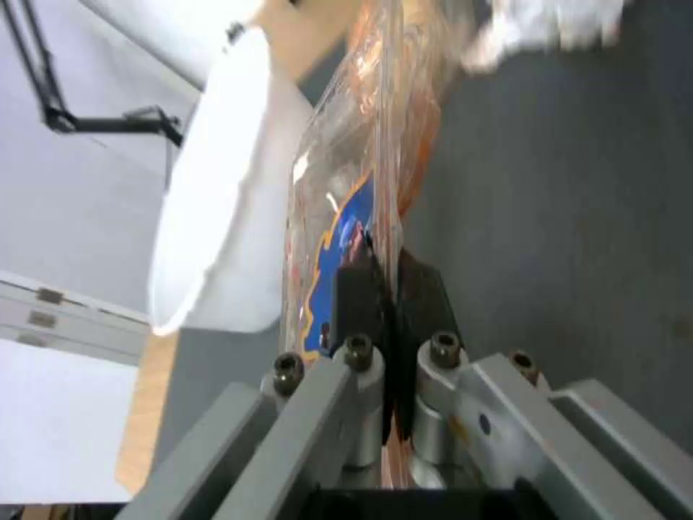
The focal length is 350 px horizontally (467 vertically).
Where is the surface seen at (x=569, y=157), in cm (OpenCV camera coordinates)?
(11.0, -3.8, 17.4)

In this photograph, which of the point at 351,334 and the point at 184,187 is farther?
the point at 184,187

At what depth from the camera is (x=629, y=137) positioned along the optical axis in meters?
0.156

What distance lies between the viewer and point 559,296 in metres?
0.163

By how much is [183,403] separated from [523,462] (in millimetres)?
481

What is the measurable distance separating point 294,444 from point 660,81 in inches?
7.50

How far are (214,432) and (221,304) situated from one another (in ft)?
0.726

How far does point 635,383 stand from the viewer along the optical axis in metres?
0.135

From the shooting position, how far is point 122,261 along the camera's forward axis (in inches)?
39.80

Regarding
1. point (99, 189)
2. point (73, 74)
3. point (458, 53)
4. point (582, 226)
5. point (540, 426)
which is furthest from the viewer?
point (99, 189)

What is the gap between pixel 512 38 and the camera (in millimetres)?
207

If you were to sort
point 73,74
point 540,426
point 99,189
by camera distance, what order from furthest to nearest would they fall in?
1. point 99,189
2. point 73,74
3. point 540,426

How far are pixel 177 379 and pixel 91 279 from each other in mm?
652

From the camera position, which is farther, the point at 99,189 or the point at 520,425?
the point at 99,189

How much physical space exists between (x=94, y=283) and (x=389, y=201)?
1094 mm

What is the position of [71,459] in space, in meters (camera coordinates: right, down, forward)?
(-0.729, 0.396, 0.911)

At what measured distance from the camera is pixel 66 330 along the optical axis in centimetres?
86.9

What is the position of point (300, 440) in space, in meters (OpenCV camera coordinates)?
(-0.009, 0.026, 0.065)

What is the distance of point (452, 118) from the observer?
236 millimetres

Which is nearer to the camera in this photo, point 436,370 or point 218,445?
point 218,445

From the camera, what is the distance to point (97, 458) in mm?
943

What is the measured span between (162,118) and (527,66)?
0.728 m

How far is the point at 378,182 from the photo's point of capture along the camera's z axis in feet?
0.447
